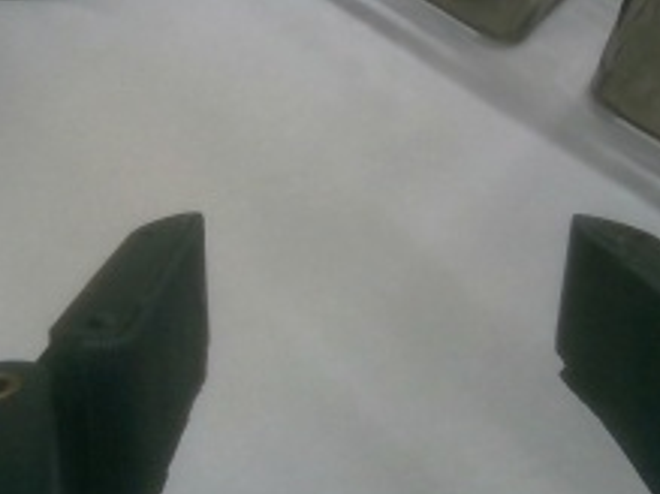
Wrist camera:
Let me know the depth of the spot at [215, 1]. Round it. Tell me briefly.

26 centimetres or so.

Depth estimate for the spot at [444, 411], please. Round it. Tell me briefly.

Somewhere near 19 centimetres.

From where the camera sits, does the spot at [281, 384] lie nearer than the spot at [110, 173]?

Yes.

